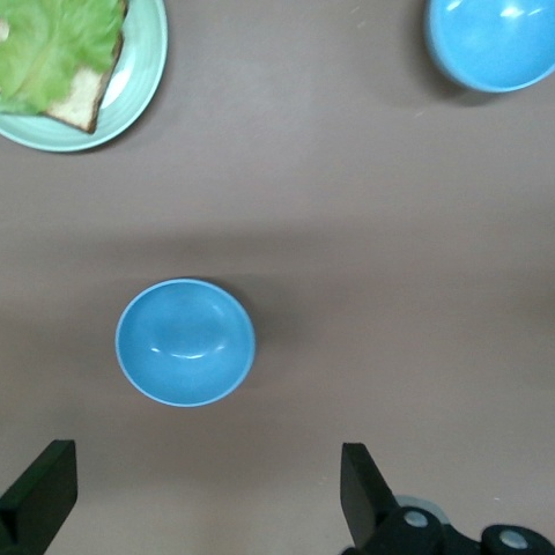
* **left or right the blue bowl seen at (185,343):** left
* **end effector to the blue bowl seen at (185,343) axial (cm):** 32.0
